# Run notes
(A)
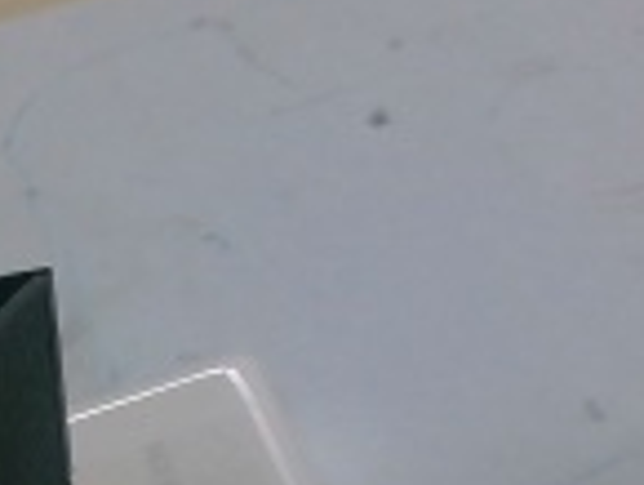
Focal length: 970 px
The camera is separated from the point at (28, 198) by 249 millimeters.
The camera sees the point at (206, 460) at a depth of 164 millimeters.
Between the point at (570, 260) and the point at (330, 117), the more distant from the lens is the point at (330, 117).
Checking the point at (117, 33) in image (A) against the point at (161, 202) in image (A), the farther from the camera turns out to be the point at (117, 33) in image (A).
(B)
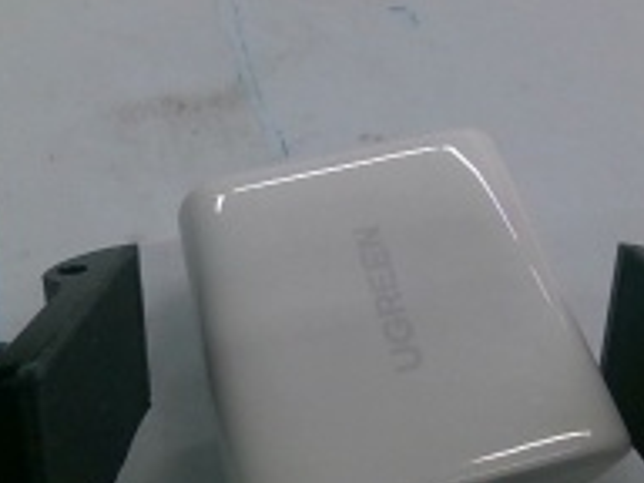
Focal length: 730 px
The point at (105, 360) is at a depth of 84 millimeters.
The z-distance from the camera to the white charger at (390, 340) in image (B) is 88 millimeters.
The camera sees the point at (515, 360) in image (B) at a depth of 87 millimeters.
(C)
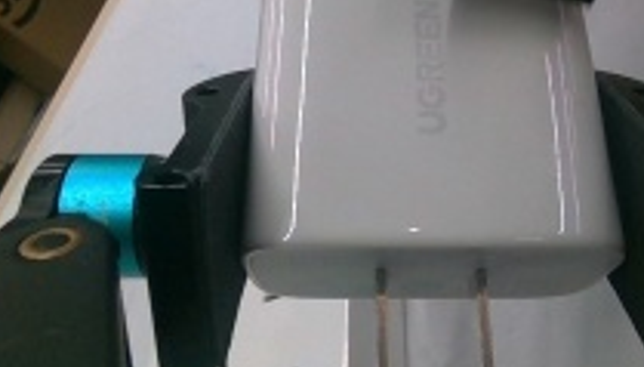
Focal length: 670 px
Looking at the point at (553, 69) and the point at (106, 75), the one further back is the point at (106, 75).
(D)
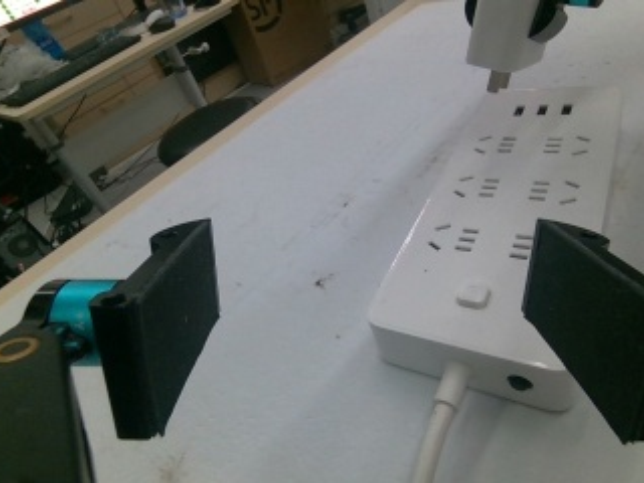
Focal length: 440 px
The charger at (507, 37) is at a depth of 206 millimeters.
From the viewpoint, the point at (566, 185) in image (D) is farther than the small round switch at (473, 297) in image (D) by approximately 36 millimeters.
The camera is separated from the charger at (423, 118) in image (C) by 92 millimeters.
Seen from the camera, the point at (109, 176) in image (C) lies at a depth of 84 millimeters.
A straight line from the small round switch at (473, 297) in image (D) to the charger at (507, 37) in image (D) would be 126 millimeters long.
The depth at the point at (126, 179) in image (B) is 137 millimeters.
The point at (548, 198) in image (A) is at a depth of 240 millimeters.
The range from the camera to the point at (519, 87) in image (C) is 92 millimeters.
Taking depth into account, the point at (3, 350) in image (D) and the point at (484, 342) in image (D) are 153 millimeters apart.
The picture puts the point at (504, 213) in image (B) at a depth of 98 millimeters.
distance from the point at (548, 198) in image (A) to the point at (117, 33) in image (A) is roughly 139 millimeters
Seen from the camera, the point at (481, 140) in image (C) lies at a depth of 90 millimeters.
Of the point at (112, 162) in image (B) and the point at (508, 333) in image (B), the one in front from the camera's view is the point at (508, 333) in image (B).
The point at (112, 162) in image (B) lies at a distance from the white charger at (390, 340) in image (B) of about 76 millimeters.
